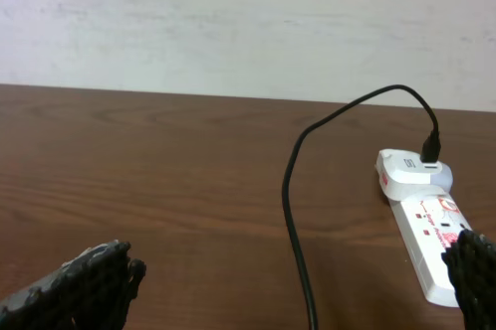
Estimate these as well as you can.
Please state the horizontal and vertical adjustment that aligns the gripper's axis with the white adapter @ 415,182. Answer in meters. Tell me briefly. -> Shift 0.145 m to the right and 0.106 m down.
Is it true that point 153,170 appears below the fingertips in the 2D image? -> No.
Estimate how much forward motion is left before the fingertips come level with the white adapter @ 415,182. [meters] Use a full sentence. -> The remaining forward travel before the fingers are even with the white adapter @ 415,182 is 0.232 m.
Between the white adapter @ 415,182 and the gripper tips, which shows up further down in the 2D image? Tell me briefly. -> In the 2D image, the gripper tips appear further down.
